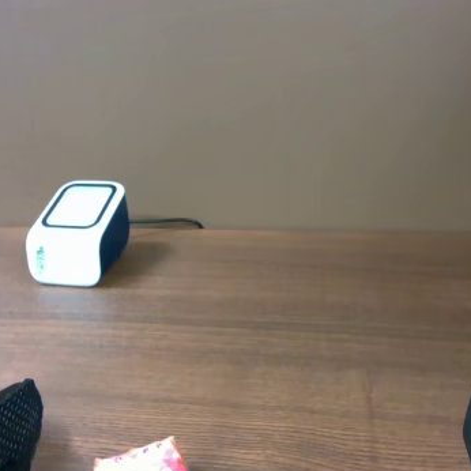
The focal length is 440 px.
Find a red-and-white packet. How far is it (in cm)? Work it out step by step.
Location: (150, 467)
Opposite edges: (94, 463), (184, 463)
Span in pixels = 184 − 94 = 90 px
Real span ≈ 5.3 cm
Distance = focal length × real span ÷ span in pixels = 440 × 5.3 ÷ 90 = 25.9 cm
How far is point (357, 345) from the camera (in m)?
0.400
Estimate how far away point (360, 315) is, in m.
0.442
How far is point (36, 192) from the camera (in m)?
0.640
